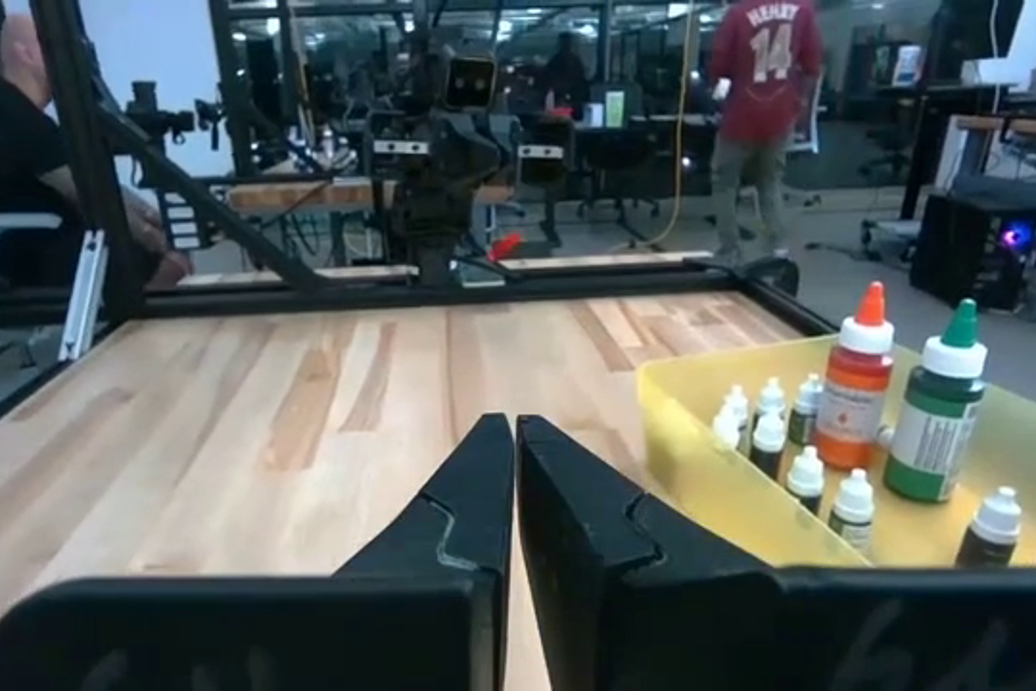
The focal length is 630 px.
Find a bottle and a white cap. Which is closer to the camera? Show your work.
Bottle: at (860, 363), depth ≈ 37.4 cm
White cap: at (996, 519), depth ≈ 29.9 cm
Depths: 29.9 < 37.4
Closer to the camera: white cap
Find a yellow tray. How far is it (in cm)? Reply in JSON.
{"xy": [1027, 438], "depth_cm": 35.4}
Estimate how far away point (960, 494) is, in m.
0.373
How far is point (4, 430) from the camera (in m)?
0.492
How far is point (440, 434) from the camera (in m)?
0.465
